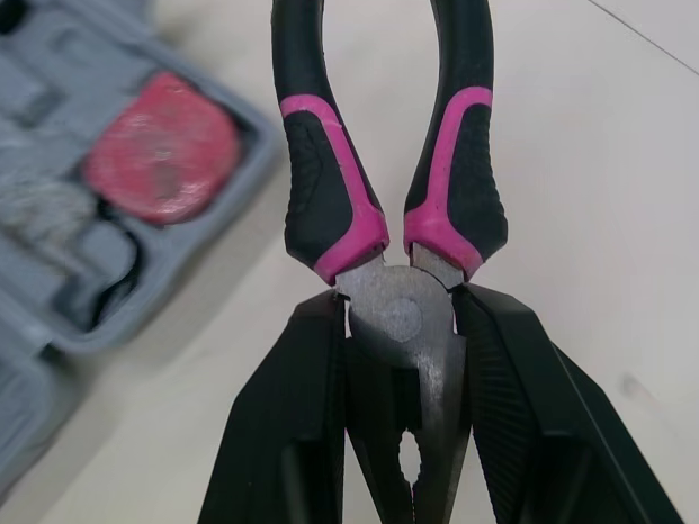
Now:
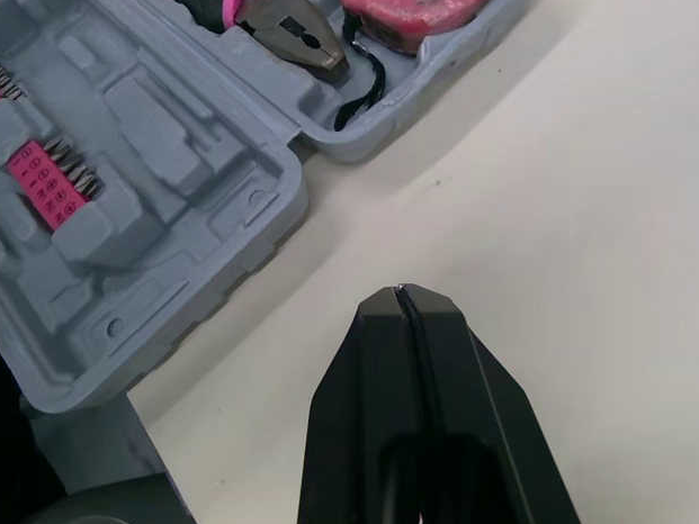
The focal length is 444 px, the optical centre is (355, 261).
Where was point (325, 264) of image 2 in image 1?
[101, 452]
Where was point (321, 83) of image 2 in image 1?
[77, 266]
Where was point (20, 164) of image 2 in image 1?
out of view
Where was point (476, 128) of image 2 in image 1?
[237, 292]
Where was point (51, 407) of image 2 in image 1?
out of view
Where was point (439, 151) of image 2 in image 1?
[203, 320]
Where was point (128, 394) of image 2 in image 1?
out of view
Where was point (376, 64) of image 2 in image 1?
[132, 240]
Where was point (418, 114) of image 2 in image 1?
[179, 286]
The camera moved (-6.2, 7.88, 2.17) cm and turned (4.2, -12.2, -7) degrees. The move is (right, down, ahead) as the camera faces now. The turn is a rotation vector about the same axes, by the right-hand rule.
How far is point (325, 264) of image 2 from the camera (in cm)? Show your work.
In image 1: (101, 452)
Lens distortion: small
With the camera's turn undone = (101, 452) rotated by (-4.2, 12.2, 7) degrees = (188, 446)
Shift in y = 446 - 264 = 182 px
Pixels from centre = 446 - 261 = 185 px
Depth = (focal length · move down - pixels from centre · move ahead) / shift = (444 · 7.88 - 185 · 2.17) / 182 = (3498.72 - 401.45) / 182 = 3097.27 / 182 = 17.0 cm
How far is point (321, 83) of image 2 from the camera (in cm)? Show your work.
In image 1: (77, 266)
Lens distortion: small
With the camera's turn undone = (77, 266) rotated by (-4.2, 12.2, 7) degrees = (194, 271)
Shift in y = 271 - 83 = 188 px
Pixels from centre = 271 - 261 = 10 px
Depth = (focal length · move down - pixels from centre · move ahead) / shift = (444 · 7.88 - 10 · 2.17) / 188 = (3498.72 - 21.7) / 188 = 3477.02 / 188 = 18.5 cm
